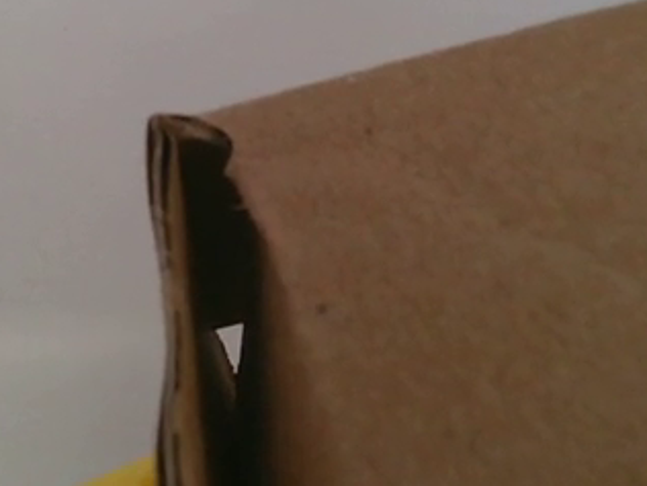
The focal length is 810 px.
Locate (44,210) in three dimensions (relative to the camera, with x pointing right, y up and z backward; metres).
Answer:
(-0.085, 0.010, -0.237)

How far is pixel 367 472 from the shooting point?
0.064 m

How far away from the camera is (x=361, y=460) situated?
64mm

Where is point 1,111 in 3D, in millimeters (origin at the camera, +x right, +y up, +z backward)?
(-101, 41, -240)

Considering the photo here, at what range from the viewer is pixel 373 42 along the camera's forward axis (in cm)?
29.7

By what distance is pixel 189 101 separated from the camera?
26.4 cm

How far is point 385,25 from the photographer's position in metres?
0.301

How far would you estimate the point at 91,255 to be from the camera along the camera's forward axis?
23.9 centimetres

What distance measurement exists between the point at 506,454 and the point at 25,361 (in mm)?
189

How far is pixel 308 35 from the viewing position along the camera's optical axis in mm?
287

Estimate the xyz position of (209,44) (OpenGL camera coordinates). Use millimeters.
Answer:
(-40, 69, -273)

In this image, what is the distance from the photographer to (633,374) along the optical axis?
7.0cm

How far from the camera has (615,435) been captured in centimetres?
6.6
